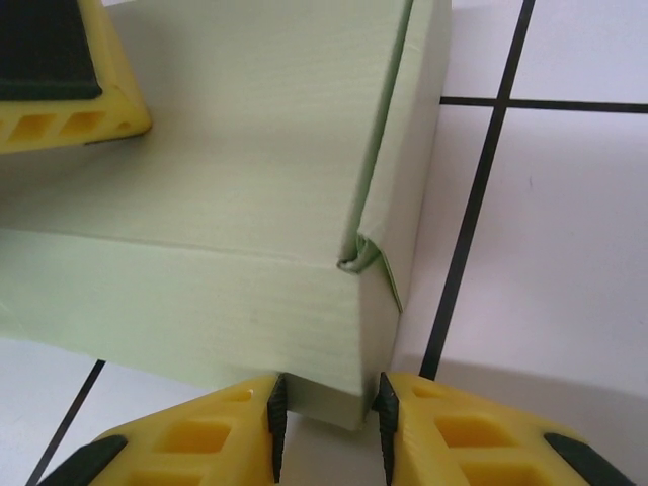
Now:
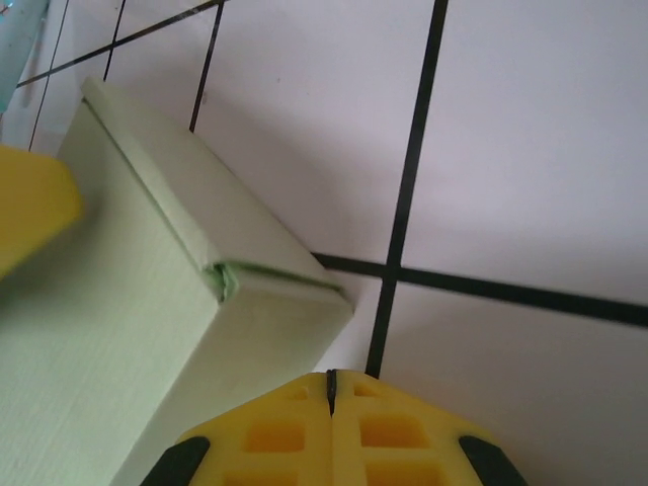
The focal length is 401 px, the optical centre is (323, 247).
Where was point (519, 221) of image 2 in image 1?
[604, 70]
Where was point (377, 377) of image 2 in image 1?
on the gripper
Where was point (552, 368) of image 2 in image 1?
[634, 141]
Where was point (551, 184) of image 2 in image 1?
[625, 52]
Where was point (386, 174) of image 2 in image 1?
[495, 50]
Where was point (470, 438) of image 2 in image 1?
on the gripper
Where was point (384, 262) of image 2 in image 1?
[495, 97]
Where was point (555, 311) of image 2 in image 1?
[633, 113]
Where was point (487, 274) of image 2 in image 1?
[581, 98]
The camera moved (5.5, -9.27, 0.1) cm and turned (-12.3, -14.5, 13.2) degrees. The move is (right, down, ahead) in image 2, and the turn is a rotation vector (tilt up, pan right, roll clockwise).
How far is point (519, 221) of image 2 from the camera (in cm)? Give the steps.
In image 1: (604, 70)
Lens distortion: small
Corrected for the turn = (604, 70) rotated by (12.3, 14.5, -13.2) degrees = (780, -225)
Parallax in y = -225 - 221 = -446 px
Pixels from centre = -225 - 247 = -472 px
Depth = (focal length × move down - pixels from centre × move ahead) / parallax = (401 × (-9.27) - (-472) × 0.1) / (-446) = (-3717.27 - (-47.2)) / (-446) = -3670.07 / (-446) = 8.2 cm
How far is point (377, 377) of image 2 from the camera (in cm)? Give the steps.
In image 1: it moves with the camera, so can't triangulate
Depth ≈ 9.4 cm
